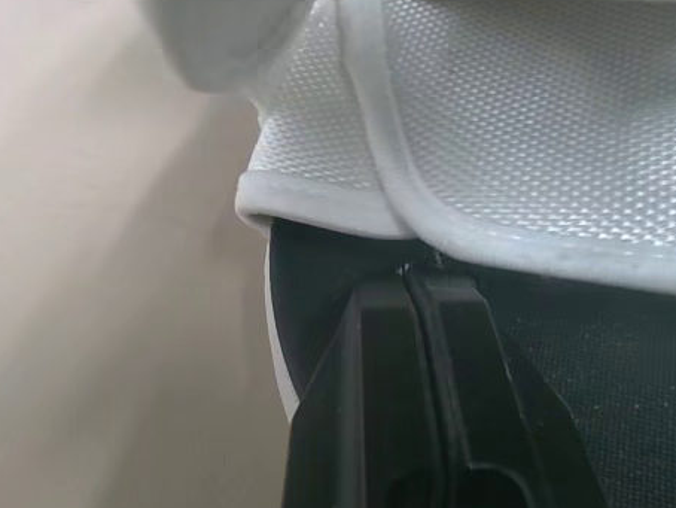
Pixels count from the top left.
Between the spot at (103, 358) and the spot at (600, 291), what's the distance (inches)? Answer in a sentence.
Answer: The actual distance between the spot at (103, 358) and the spot at (600, 291) is close to 4.0 inches.
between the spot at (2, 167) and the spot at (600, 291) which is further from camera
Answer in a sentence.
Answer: Of the spot at (2, 167) and the spot at (600, 291), the one with the larger depth is the spot at (2, 167).
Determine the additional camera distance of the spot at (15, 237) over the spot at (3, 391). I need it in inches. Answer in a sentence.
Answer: Relative to the spot at (3, 391), the spot at (15, 237) is further back by 1.1 inches.
